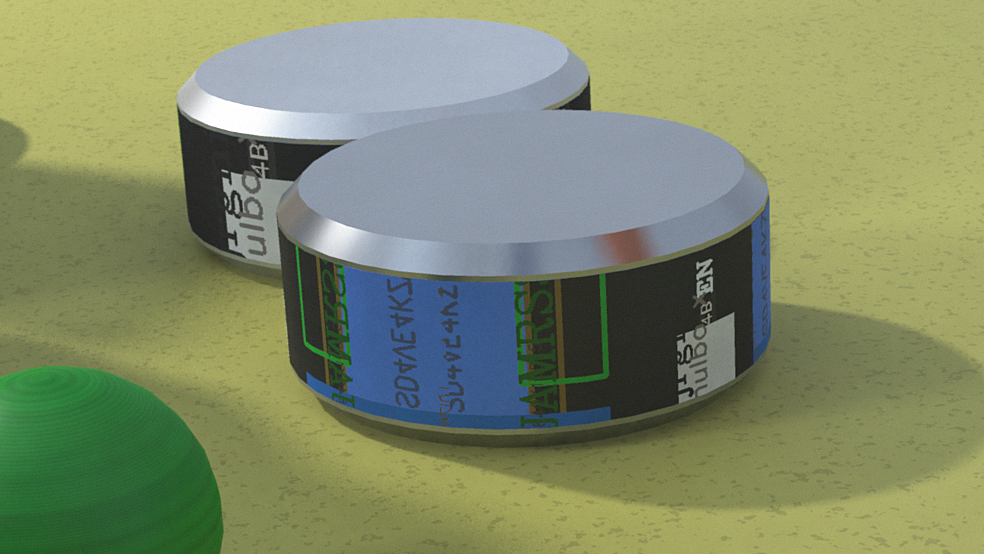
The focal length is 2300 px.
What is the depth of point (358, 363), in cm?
37.5
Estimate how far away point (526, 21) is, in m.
0.652
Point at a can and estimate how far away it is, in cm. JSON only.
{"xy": [526, 276], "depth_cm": 35.9}
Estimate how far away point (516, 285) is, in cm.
36.0
